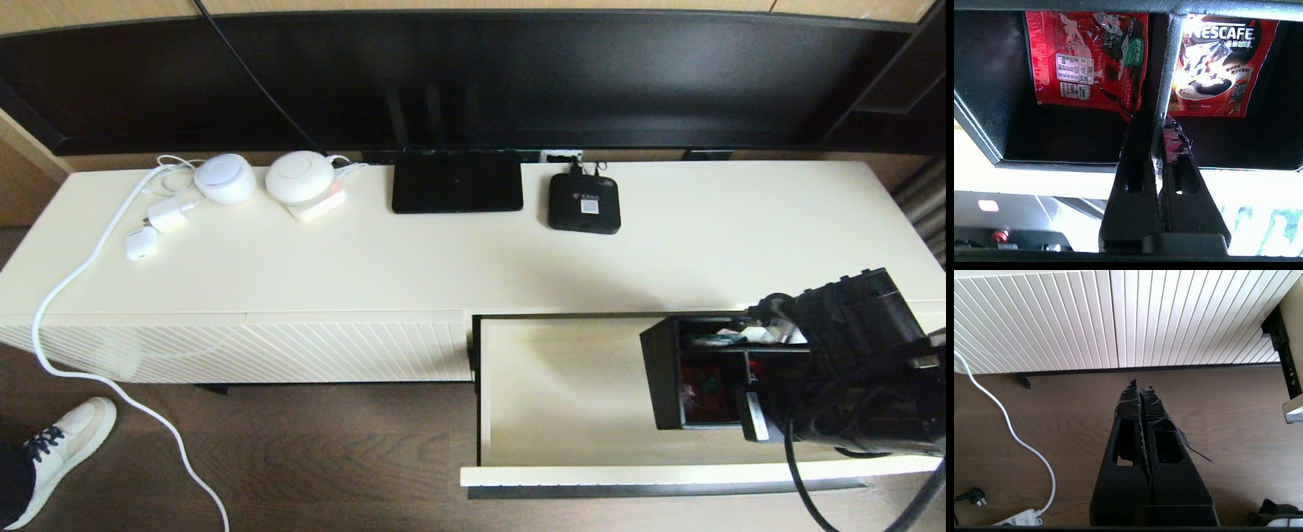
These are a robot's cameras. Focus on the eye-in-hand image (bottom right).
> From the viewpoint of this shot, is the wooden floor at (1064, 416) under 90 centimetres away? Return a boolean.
True
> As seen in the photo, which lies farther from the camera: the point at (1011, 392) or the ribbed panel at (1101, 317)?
point at (1011, 392)
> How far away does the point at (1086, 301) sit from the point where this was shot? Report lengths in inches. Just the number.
15.9
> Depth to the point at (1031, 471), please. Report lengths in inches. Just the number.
26.0
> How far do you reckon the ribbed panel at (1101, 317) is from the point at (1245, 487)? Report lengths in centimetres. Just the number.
56.8
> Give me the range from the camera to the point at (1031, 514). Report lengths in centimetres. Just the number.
60.4
